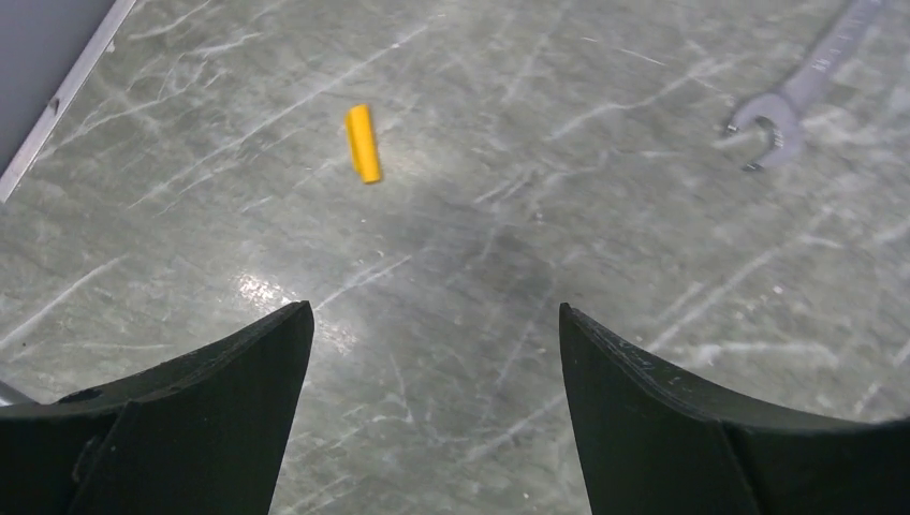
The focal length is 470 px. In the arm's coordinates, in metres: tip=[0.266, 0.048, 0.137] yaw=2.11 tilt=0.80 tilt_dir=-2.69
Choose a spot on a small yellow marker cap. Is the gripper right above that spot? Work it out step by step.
Small yellow marker cap: at (365, 155)
Where the gripper would land: (423, 270)
Gap right in the image ≈ -0.033 m
Gap up in the image ≈ 0.066 m
Image right, in the arm's axes = (cos(yaw), sin(yaw)) = (cos(2.11), sin(2.11)) = (-0.513, 0.858)
Image up, in the arm's axes = (-sin(yaw), cos(yaw)) = (-0.858, -0.513)
Move = gap right × image right + gap up × image up = -0.033 × (-0.513, 0.858) + 0.066 × (-0.858, -0.513) = (-0.040, -0.062) m
Goal = tip + move = (0.266, 0.048) + (-0.040, -0.062) = (0.226, -0.014) m
Length of the move = √((-0.040)² + (-0.062)²) = 0.074 m
Lined up (within 0.02 m)? 0.074 ≥ 0.02, so no
